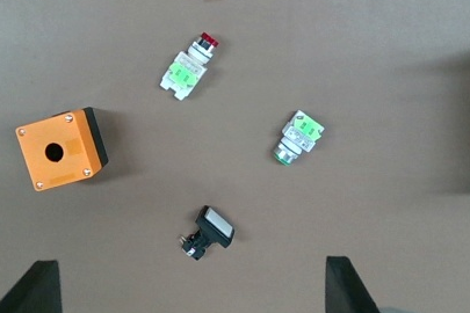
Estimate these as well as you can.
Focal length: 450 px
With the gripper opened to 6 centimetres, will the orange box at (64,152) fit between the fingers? no
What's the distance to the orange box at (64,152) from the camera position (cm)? about 49.5 centimetres
